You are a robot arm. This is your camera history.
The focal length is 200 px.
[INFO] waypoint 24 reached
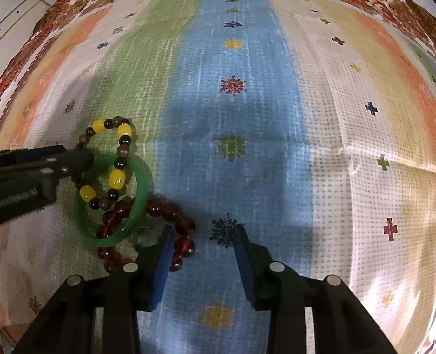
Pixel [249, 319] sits 0.10 meters from the camera.
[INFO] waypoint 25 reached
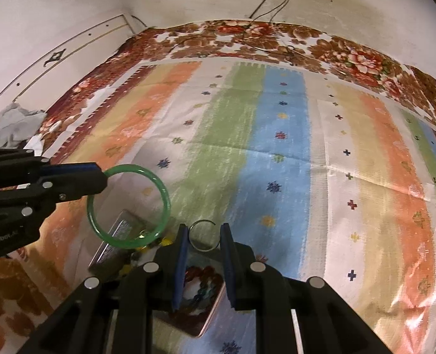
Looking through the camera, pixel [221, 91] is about 0.46 meters away.
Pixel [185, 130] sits 0.38 meters from the camera.
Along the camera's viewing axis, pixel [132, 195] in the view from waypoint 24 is 0.13 meters out.
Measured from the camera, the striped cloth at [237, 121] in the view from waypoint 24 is 0.14 meters away.
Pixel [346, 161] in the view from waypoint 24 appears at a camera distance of 0.13 meters.
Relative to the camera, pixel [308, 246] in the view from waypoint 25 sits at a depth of 0.23 meters.
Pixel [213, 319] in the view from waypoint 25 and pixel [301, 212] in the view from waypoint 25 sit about 0.19 meters from each other.
